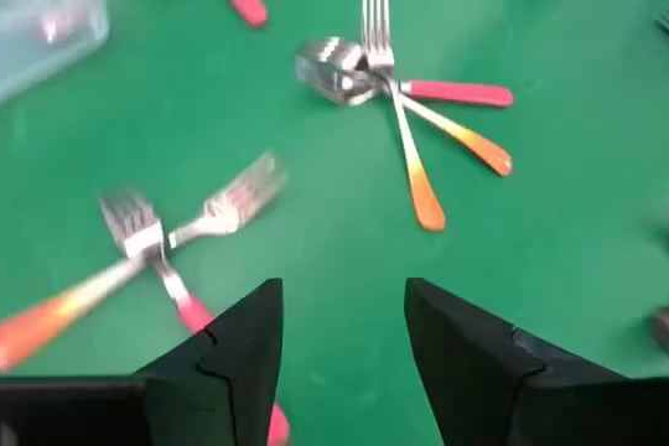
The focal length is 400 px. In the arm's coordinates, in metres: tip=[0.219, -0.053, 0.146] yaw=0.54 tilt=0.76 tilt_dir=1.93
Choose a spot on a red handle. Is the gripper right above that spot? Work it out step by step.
Red handle: pixel (471, 93)
Going straight down, the gripper lands at: (284, 351)
Gap right in the image ~ 0.157 m
Gap up in the image ~ 0.215 m
Image right, in the arm's axes = (cos(yaw), sin(yaw)) = (cos(0.54), sin(0.54)) = (0.858, 0.514)
Image up, in the arm's axes = (-sin(yaw), cos(yaw)) = (-0.514, 0.858)
Move = gap right * image right + gap up * image up = 0.157 * (0.858, 0.514) + 0.215 * (-0.514, 0.858) = (0.024, 0.265) m
Target = tip + move = (0.219, -0.053) + (0.024, 0.265) = (0.243, 0.212) m
Distance to move = sqrt(0.024**2 + 0.265**2) = 0.266 m
Lined up (within 0.02 m)? 0.266 >= 0.02, so no
